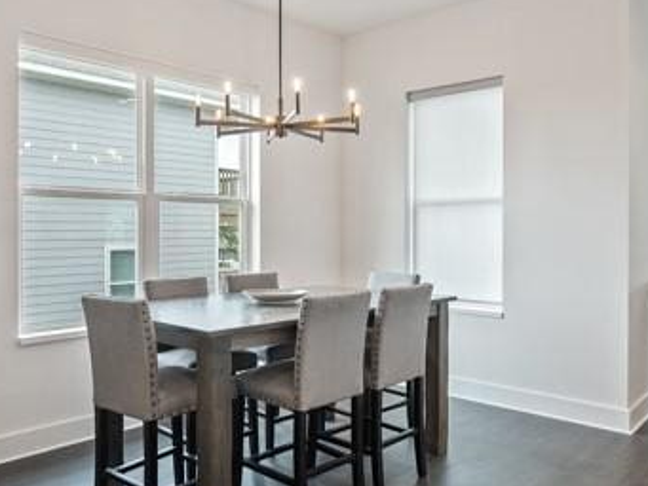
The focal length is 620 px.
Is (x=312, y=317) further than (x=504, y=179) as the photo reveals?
No

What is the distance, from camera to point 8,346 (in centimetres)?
344

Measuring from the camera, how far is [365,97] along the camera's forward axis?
530cm

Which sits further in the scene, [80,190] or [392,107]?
[392,107]

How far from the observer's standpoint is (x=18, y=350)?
347 cm

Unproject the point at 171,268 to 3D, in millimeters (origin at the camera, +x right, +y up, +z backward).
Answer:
(-1041, -174, -4241)

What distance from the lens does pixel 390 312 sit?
9.69ft

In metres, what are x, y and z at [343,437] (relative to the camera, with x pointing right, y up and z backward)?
(0.12, -1.19, -3.79)

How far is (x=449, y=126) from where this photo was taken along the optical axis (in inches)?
192

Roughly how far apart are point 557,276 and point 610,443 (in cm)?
109

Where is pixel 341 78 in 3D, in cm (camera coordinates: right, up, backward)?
(15, 148, -550)

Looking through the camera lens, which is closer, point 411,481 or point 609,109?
point 411,481

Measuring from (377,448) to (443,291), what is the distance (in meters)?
2.23

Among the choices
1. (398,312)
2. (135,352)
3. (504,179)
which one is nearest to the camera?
(135,352)

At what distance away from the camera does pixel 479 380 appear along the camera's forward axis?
180 inches

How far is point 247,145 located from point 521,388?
270 centimetres

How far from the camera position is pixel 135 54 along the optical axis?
3948 millimetres

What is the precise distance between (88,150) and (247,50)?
1.51 m

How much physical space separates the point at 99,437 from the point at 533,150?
327cm

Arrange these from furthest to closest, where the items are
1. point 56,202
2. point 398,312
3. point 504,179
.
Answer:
point 504,179
point 56,202
point 398,312

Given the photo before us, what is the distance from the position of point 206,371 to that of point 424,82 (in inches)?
129

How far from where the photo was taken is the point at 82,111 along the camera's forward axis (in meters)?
3.79

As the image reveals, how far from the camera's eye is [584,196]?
400cm
